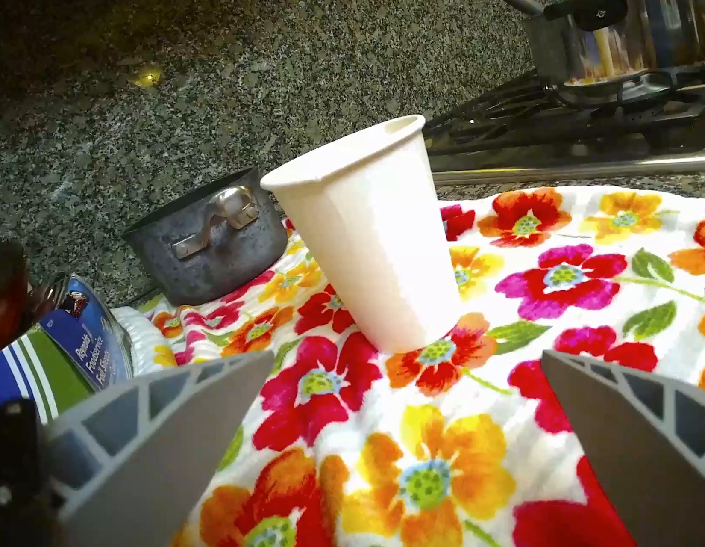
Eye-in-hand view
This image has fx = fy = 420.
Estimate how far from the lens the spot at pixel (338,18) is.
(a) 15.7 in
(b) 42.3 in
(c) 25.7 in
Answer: c
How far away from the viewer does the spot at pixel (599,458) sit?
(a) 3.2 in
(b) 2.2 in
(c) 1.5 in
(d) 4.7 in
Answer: a
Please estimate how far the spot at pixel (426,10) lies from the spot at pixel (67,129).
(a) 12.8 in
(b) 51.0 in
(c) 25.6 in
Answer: c
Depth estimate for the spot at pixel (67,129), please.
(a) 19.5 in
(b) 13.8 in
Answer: a
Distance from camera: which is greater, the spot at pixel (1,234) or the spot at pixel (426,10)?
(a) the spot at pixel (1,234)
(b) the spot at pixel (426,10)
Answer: b
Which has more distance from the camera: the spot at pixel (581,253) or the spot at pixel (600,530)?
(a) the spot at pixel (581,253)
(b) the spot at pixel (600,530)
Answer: a
